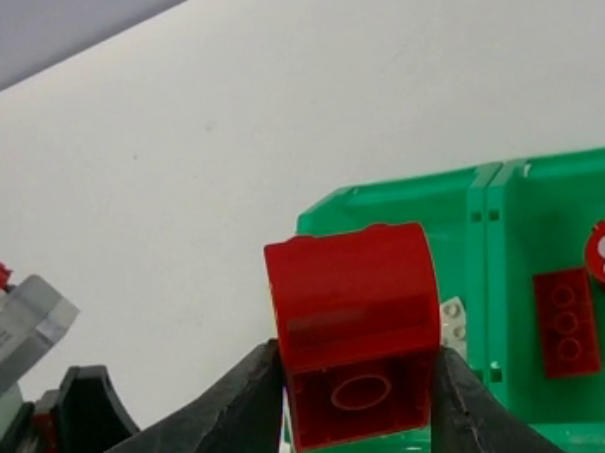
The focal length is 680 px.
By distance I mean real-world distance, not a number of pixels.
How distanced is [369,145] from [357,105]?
3.7cm

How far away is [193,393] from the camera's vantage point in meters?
0.523

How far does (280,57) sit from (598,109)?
26.8cm

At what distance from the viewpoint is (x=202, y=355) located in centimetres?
52.9

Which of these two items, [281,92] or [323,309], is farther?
[281,92]

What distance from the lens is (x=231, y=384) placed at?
0.118m

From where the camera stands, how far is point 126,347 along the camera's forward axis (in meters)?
0.571

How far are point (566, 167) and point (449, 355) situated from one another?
0.968ft

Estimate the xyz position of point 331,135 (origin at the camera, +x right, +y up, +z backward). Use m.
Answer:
(0.024, 0.070, -0.529)

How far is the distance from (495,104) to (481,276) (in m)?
0.162

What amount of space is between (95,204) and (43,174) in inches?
3.38

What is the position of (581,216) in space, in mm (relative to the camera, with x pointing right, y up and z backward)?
(175, 7, -409)

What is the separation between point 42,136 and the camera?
71.2 centimetres

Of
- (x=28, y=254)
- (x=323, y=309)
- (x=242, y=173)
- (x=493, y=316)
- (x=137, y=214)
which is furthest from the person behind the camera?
(x=28, y=254)

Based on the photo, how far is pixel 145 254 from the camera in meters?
0.592

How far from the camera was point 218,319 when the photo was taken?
532mm

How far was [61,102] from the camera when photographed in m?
0.712

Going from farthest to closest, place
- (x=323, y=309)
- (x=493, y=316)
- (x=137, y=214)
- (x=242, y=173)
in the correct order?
1. (x=137, y=214)
2. (x=242, y=173)
3. (x=493, y=316)
4. (x=323, y=309)

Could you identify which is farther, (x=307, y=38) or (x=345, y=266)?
(x=307, y=38)

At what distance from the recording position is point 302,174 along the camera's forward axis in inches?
20.97

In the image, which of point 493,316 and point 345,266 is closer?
point 345,266

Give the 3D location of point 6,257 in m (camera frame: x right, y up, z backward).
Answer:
(-0.283, -0.031, -0.685)
